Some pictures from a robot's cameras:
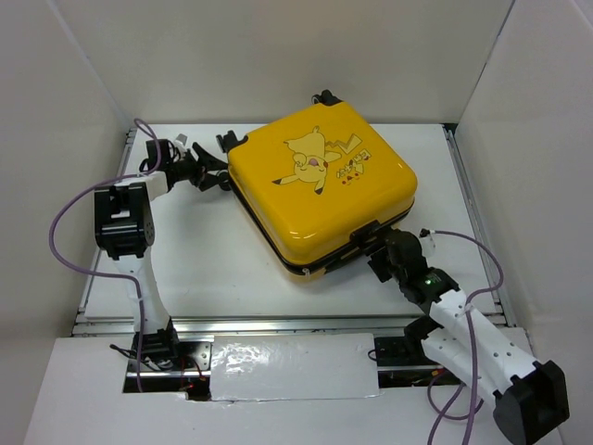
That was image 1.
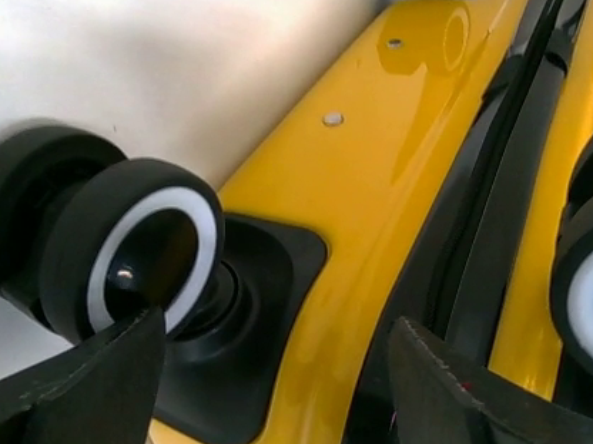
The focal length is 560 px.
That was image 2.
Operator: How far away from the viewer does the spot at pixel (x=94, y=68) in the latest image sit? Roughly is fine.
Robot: 18 centimeters.
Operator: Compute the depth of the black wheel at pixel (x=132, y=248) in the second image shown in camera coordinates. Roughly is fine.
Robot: 13 centimeters.
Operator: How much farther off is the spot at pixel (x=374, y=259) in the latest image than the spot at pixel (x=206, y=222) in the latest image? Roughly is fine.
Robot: 3 centimeters.
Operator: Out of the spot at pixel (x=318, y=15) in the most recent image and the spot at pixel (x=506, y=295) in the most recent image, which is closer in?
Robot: The spot at pixel (x=506, y=295) in the most recent image.
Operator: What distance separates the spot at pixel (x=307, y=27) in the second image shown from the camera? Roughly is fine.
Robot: 31 centimeters.
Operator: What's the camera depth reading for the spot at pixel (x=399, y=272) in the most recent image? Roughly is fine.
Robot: 18 centimeters.
